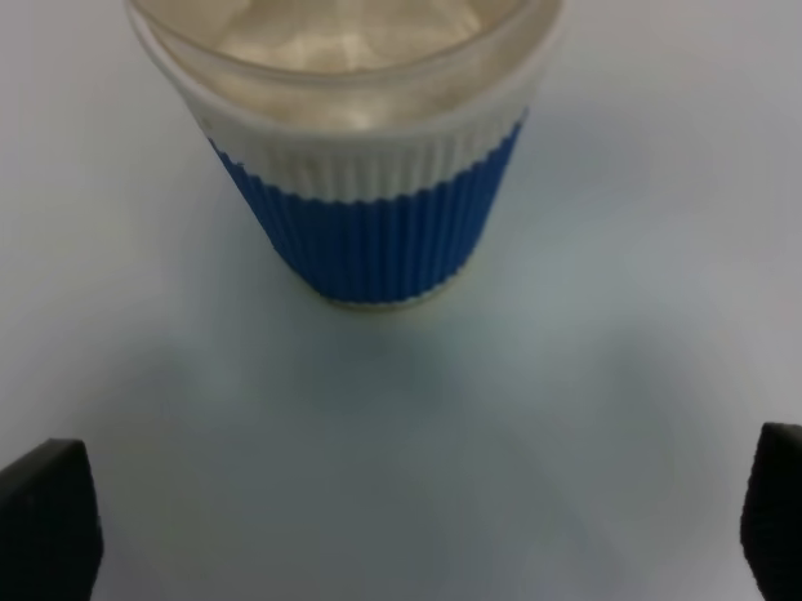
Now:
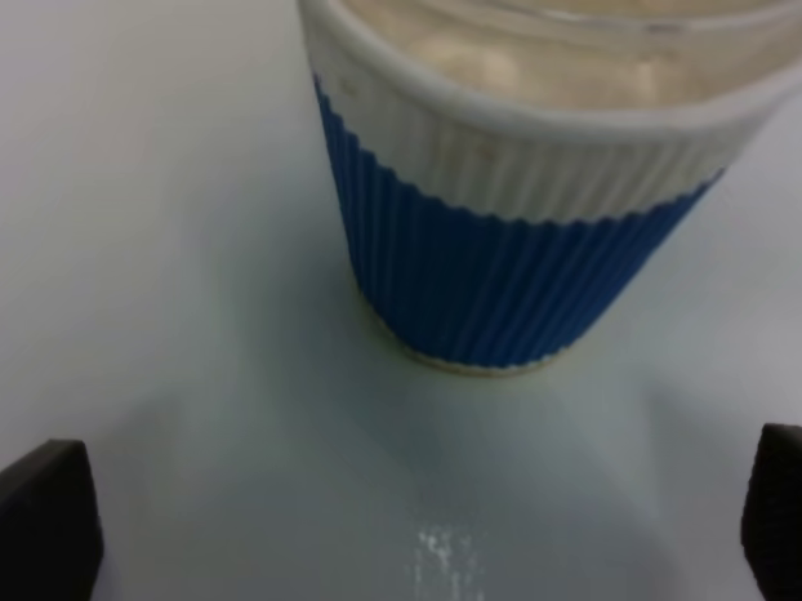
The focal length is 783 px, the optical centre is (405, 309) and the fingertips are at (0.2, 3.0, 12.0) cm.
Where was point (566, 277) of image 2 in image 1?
[414, 230]
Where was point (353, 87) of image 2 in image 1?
[210, 123]
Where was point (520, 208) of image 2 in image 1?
[353, 194]
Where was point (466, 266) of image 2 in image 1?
[334, 235]
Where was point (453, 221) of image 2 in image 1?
[310, 208]
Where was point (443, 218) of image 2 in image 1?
[302, 207]
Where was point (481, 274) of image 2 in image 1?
[348, 239]
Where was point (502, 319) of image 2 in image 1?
[381, 267]
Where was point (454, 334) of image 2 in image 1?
[349, 284]
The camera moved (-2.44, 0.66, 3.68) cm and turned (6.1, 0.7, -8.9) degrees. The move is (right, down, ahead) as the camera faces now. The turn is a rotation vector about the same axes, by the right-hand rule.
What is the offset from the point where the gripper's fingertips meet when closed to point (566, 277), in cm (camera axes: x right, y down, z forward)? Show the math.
In image 1: (414, 230)
Lens distortion: small
Without the rotation = (414, 230) rotated by (-6.1, -0.7, 8.9) degrees = (410, 315)
Disparity in x = 410 - 566 = -156 px
Pixels from centre = 410 - 405 = 5 px
Depth = (focal length · move right - pixels from centre · move ahead) / disparity = (783 · (-2.44) - 5 · 3.68) / (-156) = (-1910.52 - 18.4) / (-156) = -1928.92 / (-156) = 12.4 cm
Right of the camera = (x - centre x) · depth / focal length = (566 - 405) · 12.4 / 783 = 2.5 cm
Down from the camera = (y - centre y) · depth / focal length = (277 - 309) · 12.4 / 783 = -0.5 cm
Offset = (right, down, depth) - fingertips = (2.5, -0.5, 12.4) - (0.2, 3.0, 12.0) = (2.3, -3.5, 0.4) cm
If I closed now, would that point be between the fingertips? no
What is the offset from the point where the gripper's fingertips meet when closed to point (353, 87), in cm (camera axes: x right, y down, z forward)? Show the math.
In image 1: (210, 123)
Lens distortion: small
Without the rotation = (210, 123) rotated by (-6.1, -0.7, 8.9) degrees = (228, 181)
Disparity in x = 228 - 353 = -125 px
Pixels from centre = 228 - 405 = -177 px
Depth = (focal length · move right - pixels from centre · move ahead) / disparity = (783 · (-2.44) - (-177) · 3.68) / (-125) = (-1910.52 - (-651.36)) / (-125) = -1259.16 / (-125) = 10.1 cm
Right of the camera = (x - centre x) · depth / focal length = (353 - 405) · 10.1 / 783 = -0.7 cm
Down from the camera = (y - centre y) · depth / focal length = (87 - 309) · 10.1 / 783 = -2.9 cm
Offset = (right, down, depth) - fingertips = (-0.7, -2.9, 10.1) - (0.2, 3.0, 12.0) = (-0.9, -5.9, -1.9) cm
If I closed now, would that point be between the fingertips? no
